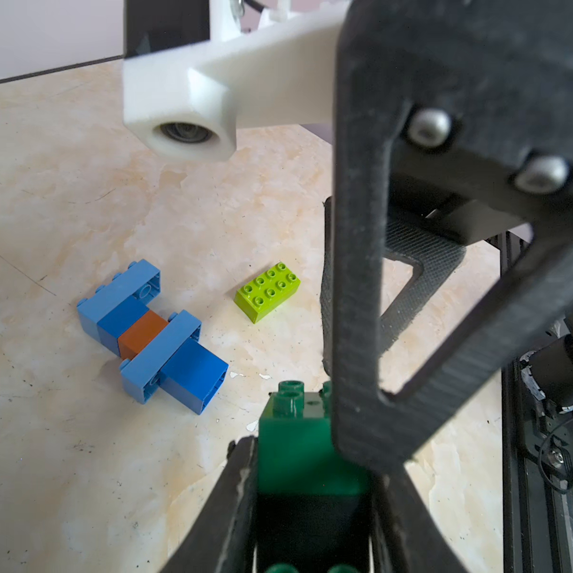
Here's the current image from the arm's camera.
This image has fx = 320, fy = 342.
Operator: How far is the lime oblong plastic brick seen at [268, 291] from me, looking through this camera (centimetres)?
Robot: Maybe 31.9 cm.
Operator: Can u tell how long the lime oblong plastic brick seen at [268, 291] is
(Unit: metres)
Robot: Around 0.066 m long.
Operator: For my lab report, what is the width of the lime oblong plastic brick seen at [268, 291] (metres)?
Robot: That'd be about 0.036 m.
